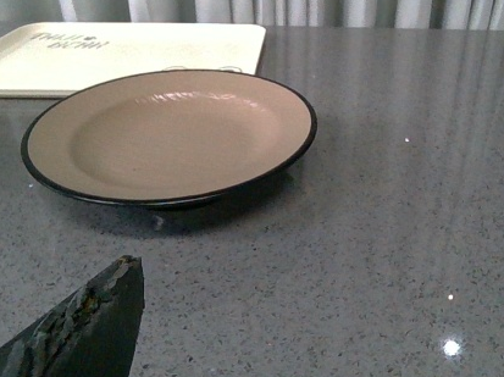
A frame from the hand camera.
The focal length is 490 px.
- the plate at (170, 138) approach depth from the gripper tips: 29.6 cm
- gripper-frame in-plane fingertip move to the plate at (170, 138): left 11.2 cm, down 12.2 cm
